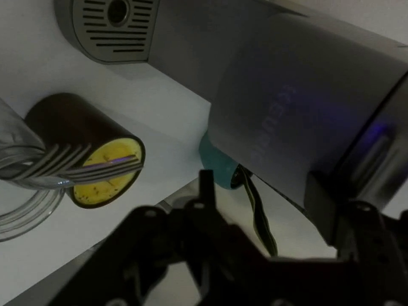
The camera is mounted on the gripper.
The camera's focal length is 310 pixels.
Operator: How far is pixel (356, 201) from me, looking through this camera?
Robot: Roughly 12.9 cm
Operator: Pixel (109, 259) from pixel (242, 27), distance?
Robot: Roughly 26.1 cm
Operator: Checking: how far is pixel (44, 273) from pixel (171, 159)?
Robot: Roughly 30.0 cm
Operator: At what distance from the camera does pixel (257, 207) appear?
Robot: Roughly 61.4 cm
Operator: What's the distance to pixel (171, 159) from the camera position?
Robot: Roughly 64.1 cm
